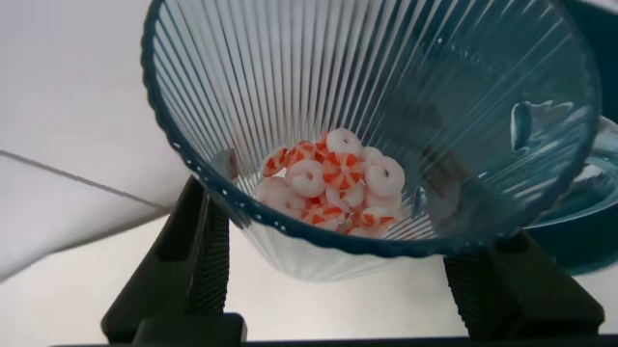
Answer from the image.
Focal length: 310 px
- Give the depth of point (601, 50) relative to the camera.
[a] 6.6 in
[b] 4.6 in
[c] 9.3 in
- c
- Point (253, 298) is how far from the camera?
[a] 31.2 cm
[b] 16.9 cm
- a
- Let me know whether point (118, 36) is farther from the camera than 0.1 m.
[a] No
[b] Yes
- b
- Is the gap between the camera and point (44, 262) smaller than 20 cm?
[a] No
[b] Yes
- a
